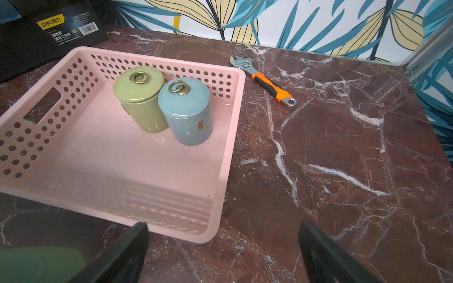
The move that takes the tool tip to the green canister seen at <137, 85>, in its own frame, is 13.2 cm to the left, 4.7 cm up and 18.9 cm forward.
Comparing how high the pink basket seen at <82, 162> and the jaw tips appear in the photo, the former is higher.
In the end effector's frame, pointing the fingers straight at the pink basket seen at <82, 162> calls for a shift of 25.3 cm to the left and 7.5 cm down.
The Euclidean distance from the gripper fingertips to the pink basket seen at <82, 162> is 31.6 cm.
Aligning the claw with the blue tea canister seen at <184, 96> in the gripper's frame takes 5.7 cm to the left and 3.5 cm up.
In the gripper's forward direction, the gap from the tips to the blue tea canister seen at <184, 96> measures 17.3 cm.
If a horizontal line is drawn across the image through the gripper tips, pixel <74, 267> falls below it.
